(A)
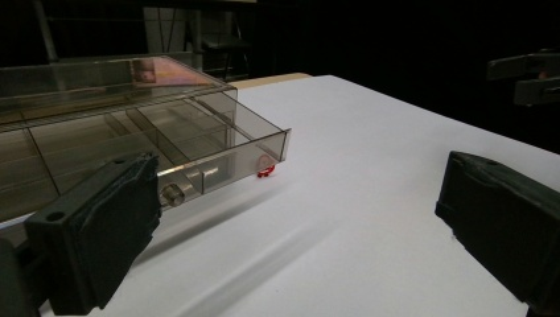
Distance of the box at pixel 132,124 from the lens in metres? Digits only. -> 0.217
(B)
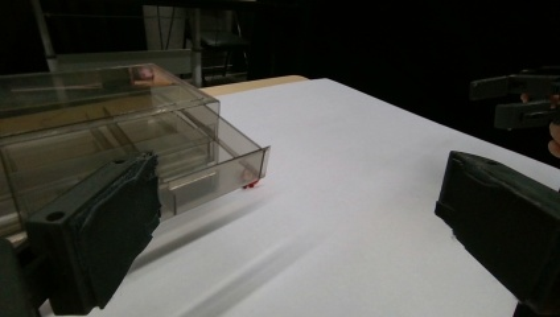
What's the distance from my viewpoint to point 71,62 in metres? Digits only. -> 1.313
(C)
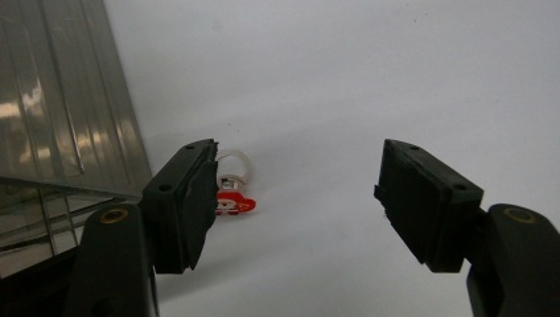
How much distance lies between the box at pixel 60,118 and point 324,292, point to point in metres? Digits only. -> 0.134
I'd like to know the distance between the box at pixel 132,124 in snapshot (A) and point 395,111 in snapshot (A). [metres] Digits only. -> 0.505
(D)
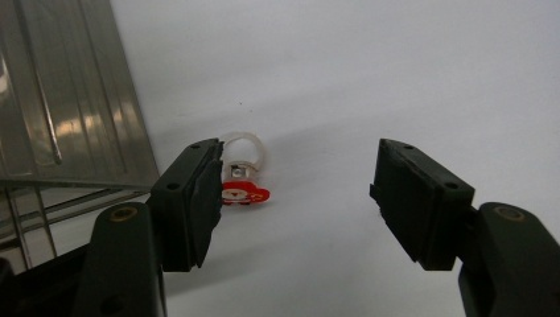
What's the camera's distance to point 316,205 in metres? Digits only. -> 0.135
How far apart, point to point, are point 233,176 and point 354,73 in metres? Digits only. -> 0.078
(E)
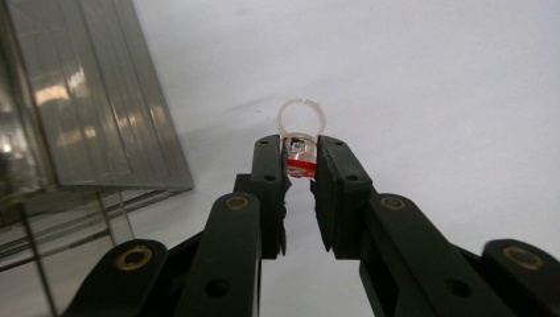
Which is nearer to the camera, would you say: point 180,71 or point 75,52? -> point 75,52
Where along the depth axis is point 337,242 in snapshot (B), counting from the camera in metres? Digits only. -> 0.275
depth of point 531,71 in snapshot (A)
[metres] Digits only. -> 0.348
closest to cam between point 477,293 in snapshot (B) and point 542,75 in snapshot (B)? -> point 477,293 in snapshot (B)
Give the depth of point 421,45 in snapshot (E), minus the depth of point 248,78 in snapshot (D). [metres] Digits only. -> 0.022
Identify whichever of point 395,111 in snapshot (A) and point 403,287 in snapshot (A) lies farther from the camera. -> point 395,111 in snapshot (A)
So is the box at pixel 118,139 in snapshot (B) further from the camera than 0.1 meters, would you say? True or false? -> True
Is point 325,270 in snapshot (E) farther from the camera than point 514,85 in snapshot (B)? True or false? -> False
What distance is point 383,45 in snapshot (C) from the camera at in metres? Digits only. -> 0.174
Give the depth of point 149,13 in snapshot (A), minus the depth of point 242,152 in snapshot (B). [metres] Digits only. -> 1.679
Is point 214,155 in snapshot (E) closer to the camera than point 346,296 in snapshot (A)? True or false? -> True
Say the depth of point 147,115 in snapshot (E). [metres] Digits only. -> 0.117
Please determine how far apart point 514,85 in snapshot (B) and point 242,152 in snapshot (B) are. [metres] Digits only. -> 0.343
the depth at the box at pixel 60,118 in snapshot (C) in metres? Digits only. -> 0.078
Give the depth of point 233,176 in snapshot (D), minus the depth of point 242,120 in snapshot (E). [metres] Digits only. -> -0.024
